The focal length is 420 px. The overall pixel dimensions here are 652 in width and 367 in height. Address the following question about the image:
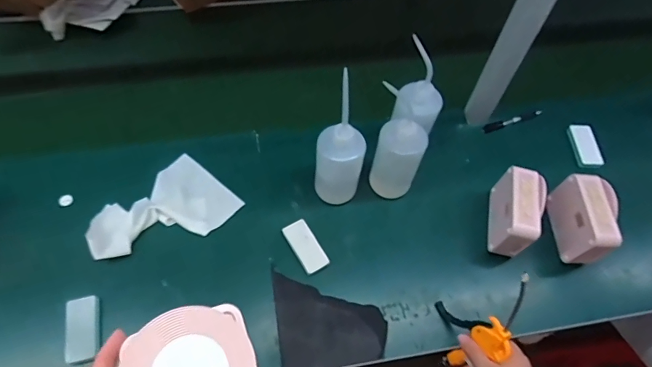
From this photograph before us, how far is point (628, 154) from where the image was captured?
946mm

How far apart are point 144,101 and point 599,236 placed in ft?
2.719

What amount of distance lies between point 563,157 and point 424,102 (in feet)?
1.116

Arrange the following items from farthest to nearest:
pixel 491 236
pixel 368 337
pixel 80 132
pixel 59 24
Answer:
pixel 59 24, pixel 80 132, pixel 491 236, pixel 368 337

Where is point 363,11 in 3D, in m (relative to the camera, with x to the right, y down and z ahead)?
(0.080, -0.365, 0.893)

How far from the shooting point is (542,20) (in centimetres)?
64.8

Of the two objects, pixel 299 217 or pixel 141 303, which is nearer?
pixel 141 303

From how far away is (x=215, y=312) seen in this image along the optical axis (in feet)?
1.147

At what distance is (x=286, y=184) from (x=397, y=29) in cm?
39.4

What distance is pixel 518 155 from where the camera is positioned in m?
0.826

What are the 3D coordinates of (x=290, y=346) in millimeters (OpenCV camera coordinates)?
(-53, 242, 624)

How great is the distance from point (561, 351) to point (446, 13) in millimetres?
945

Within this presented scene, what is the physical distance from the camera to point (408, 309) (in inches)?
25.99

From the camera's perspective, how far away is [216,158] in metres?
0.782

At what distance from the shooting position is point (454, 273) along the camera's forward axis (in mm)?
698

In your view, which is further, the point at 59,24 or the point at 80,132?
the point at 59,24

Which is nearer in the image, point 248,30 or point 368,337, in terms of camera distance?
point 368,337

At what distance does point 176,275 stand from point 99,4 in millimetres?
665

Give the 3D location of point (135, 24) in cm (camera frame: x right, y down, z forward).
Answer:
(-43.4, -36.3, 95.9)

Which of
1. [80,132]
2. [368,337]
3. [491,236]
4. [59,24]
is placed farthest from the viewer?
[59,24]

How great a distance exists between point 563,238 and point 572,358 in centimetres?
62.7

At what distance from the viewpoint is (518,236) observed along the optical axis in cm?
62.3

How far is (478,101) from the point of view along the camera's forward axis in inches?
31.96
